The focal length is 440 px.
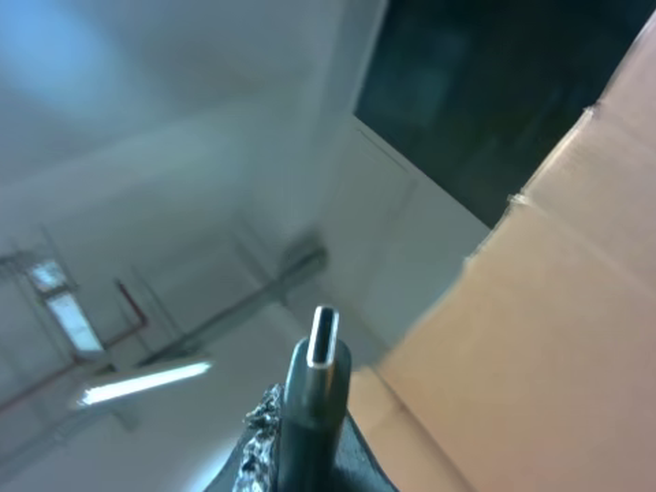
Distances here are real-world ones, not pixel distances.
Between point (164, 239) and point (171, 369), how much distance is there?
3.481ft

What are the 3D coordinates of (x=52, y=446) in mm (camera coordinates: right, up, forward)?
(-2188, -1591, 3425)

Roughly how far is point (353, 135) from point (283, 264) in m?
1.662

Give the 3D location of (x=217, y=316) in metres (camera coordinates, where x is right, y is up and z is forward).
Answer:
(-1.027, -0.655, 4.102)

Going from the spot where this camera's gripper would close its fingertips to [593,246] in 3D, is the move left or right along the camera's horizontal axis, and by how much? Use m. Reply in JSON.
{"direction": "right", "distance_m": 0.326}

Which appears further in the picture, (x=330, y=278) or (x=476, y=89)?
(x=330, y=278)

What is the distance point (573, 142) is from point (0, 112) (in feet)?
6.817

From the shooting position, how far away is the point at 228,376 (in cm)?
401.5

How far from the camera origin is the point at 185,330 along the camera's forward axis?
3923mm

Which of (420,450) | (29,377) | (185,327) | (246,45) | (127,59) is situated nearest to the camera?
(420,450)

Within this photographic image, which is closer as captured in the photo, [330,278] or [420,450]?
[420,450]

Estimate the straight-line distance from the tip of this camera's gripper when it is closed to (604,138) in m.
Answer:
0.513

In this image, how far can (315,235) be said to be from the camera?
15.202 ft

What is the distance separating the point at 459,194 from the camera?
3.174 metres

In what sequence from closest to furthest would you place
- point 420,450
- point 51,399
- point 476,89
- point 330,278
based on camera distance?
1. point 420,450
2. point 476,89
3. point 51,399
4. point 330,278

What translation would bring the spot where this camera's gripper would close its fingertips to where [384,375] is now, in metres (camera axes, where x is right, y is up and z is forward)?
(0.143, -0.286, 1.011)

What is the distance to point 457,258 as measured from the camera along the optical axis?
3.354 metres

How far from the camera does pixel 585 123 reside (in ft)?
1.597

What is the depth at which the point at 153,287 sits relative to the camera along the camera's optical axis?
142.79 inches

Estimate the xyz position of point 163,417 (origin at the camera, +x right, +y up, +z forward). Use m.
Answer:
(-1.393, -1.449, 3.693)

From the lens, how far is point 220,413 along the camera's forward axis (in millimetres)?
3789

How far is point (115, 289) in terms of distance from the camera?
3246 millimetres

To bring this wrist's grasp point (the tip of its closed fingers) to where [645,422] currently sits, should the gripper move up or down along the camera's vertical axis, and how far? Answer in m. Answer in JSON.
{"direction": "down", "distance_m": 0.201}

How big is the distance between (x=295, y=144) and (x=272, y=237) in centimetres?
118.6

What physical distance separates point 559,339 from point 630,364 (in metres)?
0.090

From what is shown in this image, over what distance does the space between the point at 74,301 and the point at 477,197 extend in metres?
2.579

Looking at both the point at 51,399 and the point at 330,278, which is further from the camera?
the point at 330,278
